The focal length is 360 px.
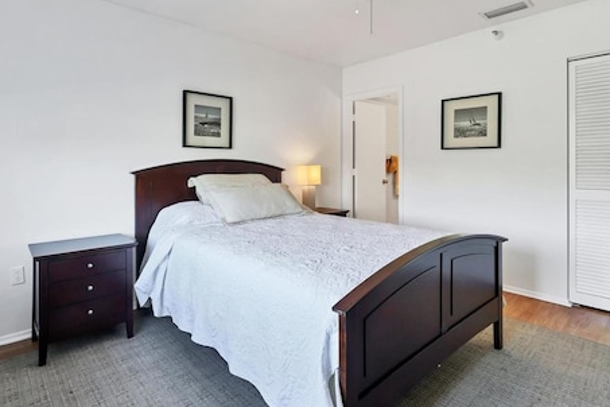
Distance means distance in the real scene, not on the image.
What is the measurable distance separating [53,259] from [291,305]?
1554 mm

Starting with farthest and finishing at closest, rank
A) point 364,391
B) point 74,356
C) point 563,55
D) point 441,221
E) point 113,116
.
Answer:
point 441,221 → point 563,55 → point 113,116 → point 74,356 → point 364,391

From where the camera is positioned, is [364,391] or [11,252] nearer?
[364,391]

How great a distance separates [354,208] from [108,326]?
324 centimetres

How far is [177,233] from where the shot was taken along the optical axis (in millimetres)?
2400

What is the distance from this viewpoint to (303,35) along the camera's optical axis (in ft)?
11.2

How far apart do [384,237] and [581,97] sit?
2.22 metres

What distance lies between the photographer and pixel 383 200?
17.4 ft

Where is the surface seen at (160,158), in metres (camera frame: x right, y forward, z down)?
(-1.25, 2.92, -0.39)

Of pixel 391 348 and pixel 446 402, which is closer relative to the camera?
pixel 391 348

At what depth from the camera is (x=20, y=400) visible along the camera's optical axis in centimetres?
174

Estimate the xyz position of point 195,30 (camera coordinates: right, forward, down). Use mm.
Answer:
(-1007, 3060, -1594)

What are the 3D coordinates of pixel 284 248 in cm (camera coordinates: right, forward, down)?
(-12, 200, 24)

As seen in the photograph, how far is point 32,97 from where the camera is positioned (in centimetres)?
220

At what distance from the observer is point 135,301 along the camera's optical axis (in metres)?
2.73

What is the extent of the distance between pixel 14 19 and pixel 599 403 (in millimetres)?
4068

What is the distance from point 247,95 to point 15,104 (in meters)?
2.01

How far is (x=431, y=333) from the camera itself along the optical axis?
1.93m

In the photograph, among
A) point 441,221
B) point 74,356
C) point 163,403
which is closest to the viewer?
point 163,403

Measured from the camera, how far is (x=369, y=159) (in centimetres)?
497

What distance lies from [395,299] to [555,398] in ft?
3.74

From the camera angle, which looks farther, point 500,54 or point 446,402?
point 500,54

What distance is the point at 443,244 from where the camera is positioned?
6.60 ft
